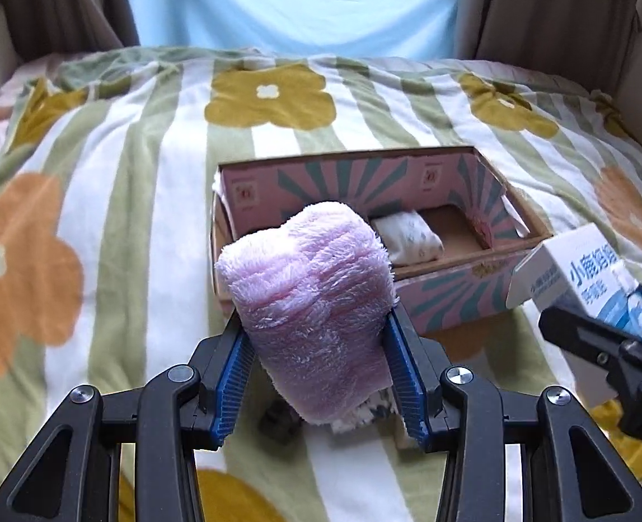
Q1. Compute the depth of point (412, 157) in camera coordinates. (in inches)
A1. About 15.0 in.

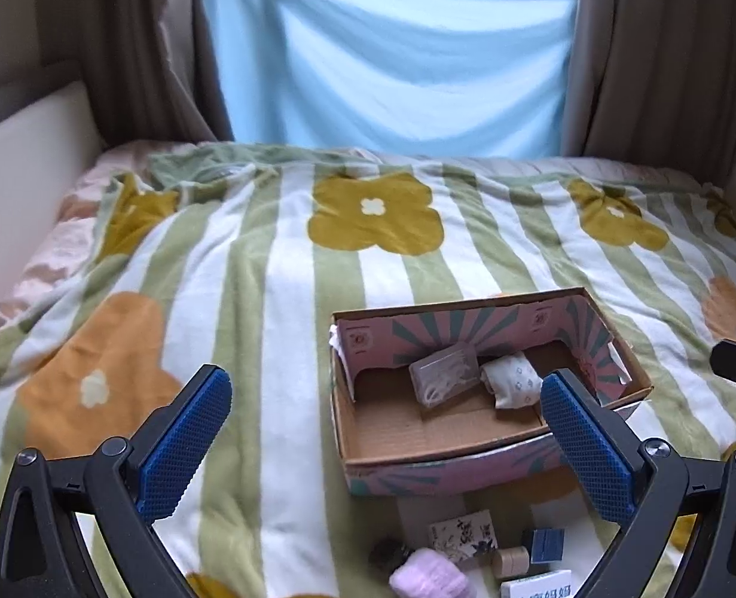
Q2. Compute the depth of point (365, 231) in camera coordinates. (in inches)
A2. About 25.1 in.

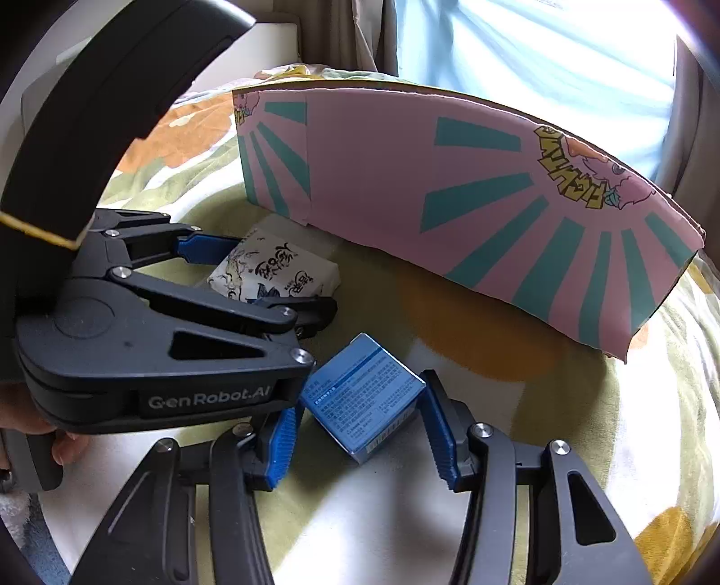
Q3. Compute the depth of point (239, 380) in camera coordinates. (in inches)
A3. About 2.5 in.

